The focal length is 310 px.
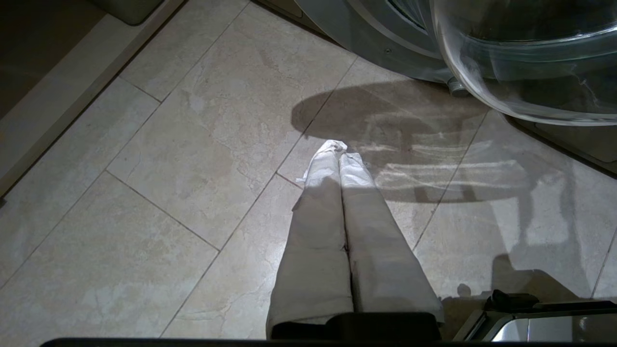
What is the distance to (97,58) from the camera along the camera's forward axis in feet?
2.51

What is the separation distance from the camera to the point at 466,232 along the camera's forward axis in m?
0.66

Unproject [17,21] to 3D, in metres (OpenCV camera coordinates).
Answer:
(-0.743, -0.393, 0.800)

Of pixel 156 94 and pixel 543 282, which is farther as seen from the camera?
pixel 156 94

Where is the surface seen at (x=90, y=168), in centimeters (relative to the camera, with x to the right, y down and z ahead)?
(-50.2, -1.6, 71.5)

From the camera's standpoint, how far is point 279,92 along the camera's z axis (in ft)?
2.51

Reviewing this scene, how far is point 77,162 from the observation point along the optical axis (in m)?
0.72

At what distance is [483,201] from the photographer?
2.222 ft

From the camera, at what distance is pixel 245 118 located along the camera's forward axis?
0.74m

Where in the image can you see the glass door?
[530,63]

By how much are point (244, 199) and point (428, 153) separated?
16.78 inches

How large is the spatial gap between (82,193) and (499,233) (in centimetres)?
91.2

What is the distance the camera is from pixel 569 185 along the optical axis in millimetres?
683

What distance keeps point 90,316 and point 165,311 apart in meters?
0.15

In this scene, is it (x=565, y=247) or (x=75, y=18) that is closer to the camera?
(x=565, y=247)

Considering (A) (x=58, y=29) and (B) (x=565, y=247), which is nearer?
(B) (x=565, y=247)

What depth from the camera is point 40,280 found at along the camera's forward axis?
2.132ft

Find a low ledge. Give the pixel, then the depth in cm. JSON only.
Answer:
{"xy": [58, 97], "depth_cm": 73.8}

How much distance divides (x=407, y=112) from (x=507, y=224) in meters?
0.33
